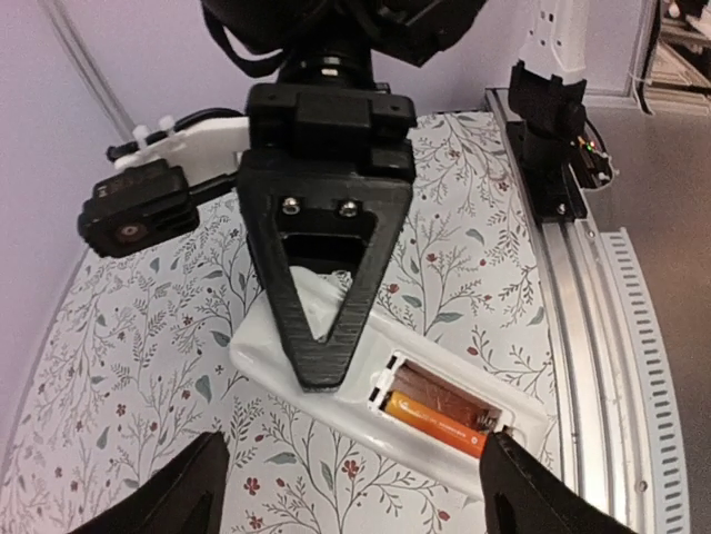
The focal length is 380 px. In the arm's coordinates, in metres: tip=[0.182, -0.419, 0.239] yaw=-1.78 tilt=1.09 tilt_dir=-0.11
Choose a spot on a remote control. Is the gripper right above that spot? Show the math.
Remote control: at (361, 384)
Where the gripper would land: (410, 491)
Gap right in the image ~ -0.002 m
Gap up in the image ~ 0.029 m
Image right, in the arm's axes = (cos(yaw), sin(yaw)) = (cos(-1.78), sin(-1.78)) = (-0.208, -0.978)
Image up, in the arm's axes = (-sin(yaw), cos(yaw)) = (0.978, -0.208)
Move = gap right * image right + gap up * image up = -0.002 * (-0.208, -0.978) + 0.029 * (0.978, -0.208) = (0.029, -0.004) m
New position = tip + move = (0.182, -0.419) + (0.029, -0.004) = (0.211, -0.423) m
Distance to move = sqrt(0.029**2 + (-0.004)**2) = 0.029 m
Lined up (within 0.02 m)? 0.029 >= 0.02, so no
